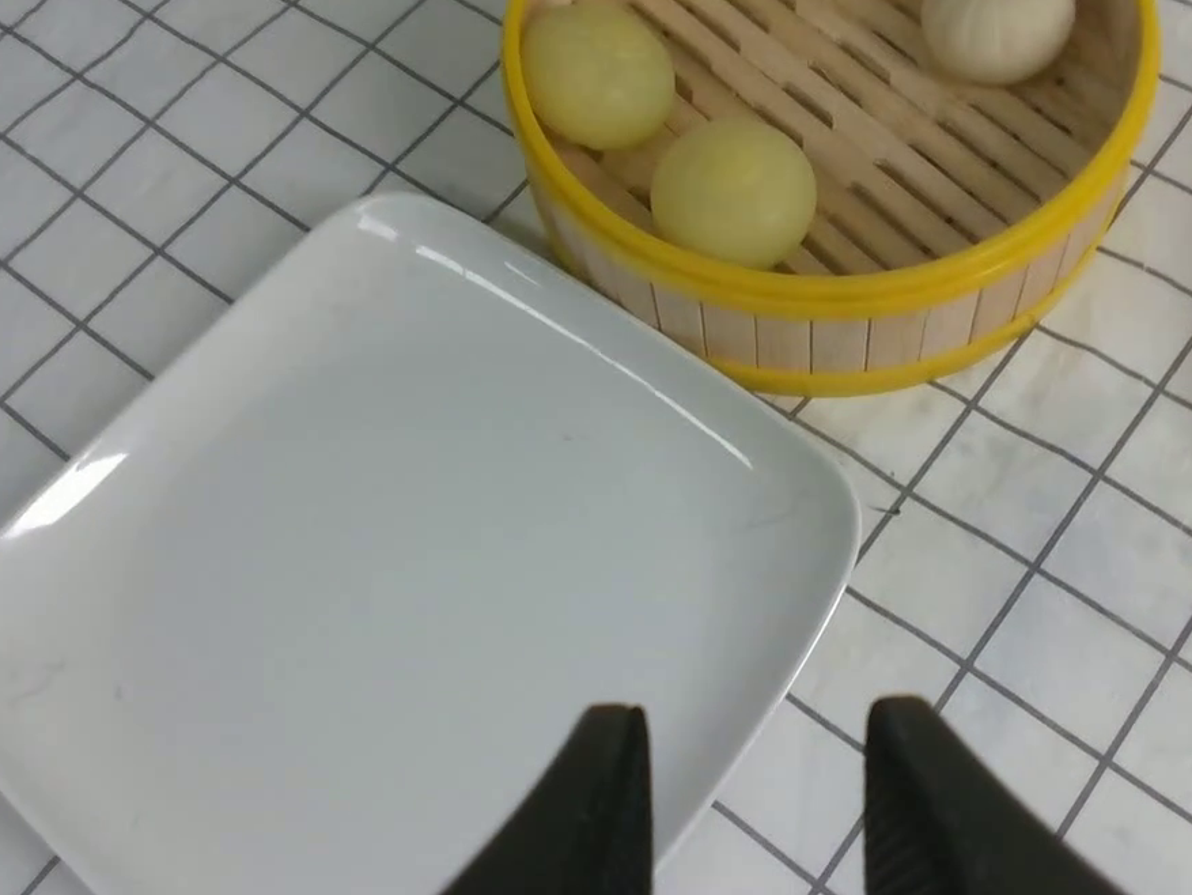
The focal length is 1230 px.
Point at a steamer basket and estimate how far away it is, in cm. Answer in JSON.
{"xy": [969, 174], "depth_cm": 43.6}
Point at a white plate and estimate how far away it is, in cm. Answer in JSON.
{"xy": [438, 521], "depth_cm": 42.1}
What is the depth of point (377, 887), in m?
0.371
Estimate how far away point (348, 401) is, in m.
0.443
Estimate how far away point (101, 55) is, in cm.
53.6
